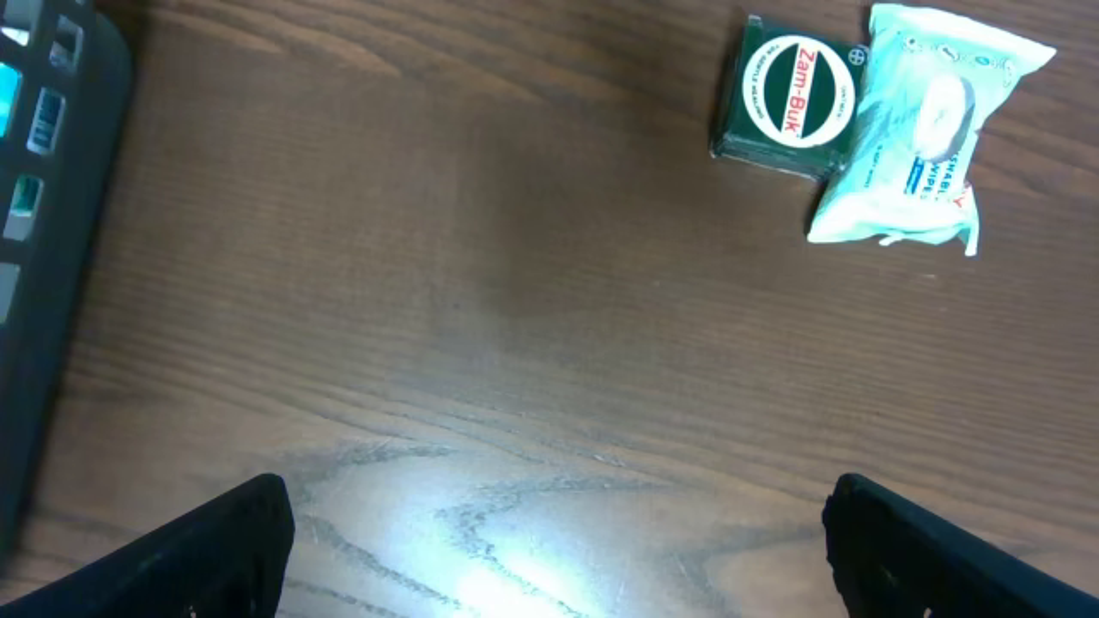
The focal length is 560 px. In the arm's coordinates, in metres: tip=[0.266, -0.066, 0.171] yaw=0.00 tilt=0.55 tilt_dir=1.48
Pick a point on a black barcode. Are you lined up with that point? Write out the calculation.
Black barcode: at (43, 131)
Where the gripper would land: (530, 411)
Offset right in the picture ≈ -0.202 m
Offset up in the picture ≈ 0.117 m
Picture right, in the arm's axes = (cos(yaw), sin(yaw)) = (cos(0.00), sin(0.00)) = (1.000, 0.000)
Picture up, in the arm's axes = (-sin(yaw), cos(yaw)) = (0.000, 1.000)
Move = offset right × picture right + offset up × picture up = -0.202 × (1.000, 0.000) + 0.117 × (0.000, 1.000) = (-0.202, 0.117) m
Target = tip + move = (0.266, -0.066) + (-0.202, 0.117) = (0.064, 0.051) m
Distance to move = √((-0.202)² + 0.117²) = 0.233 m
Lined up (within 0.02 m)? 0.233 ≥ 0.02, so no
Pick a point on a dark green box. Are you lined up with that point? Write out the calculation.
Dark green box: at (787, 102)
Where the gripper would land: (530, 411)
Offset right in the picture ≈ 0.121 m
Offset up in the picture ≈ 0.150 m
Picture right, in the arm's axes = (cos(yaw), sin(yaw)) = (cos(0.00), sin(0.00)) = (1.000, 0.000)
Picture up, in the arm's axes = (-sin(yaw), cos(yaw)) = (0.000, 1.000)
Move = offset right × picture right + offset up × picture up = 0.121 × (1.000, 0.000) + 0.150 × (0.000, 1.000) = (0.121, 0.150) m
Target = tip + move = (0.266, -0.066) + (0.121, 0.150) = (0.387, 0.084) m
Distance to move = √(0.121² + 0.150²) = 0.193 m
Lined up (within 0.02 m)? 0.193 ≥ 0.02, so no
